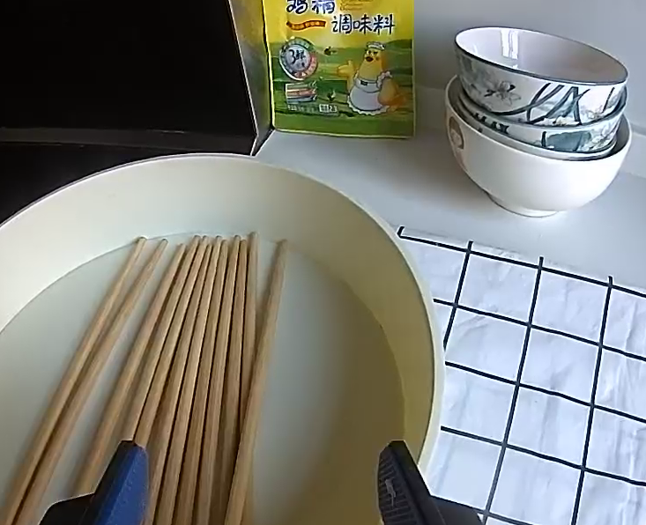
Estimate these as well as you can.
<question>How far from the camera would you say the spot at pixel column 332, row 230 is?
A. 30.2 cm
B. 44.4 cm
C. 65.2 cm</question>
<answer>A</answer>
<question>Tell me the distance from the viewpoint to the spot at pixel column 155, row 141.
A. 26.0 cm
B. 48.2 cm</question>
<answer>B</answer>
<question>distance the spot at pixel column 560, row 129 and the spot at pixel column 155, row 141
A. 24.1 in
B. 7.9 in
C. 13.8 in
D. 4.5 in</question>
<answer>C</answer>
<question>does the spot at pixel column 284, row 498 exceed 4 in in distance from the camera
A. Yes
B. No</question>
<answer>A</answer>
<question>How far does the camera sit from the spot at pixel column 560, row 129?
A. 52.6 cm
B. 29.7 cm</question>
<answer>B</answer>
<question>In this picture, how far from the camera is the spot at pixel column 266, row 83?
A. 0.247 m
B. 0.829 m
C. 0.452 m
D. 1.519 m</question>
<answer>C</answer>
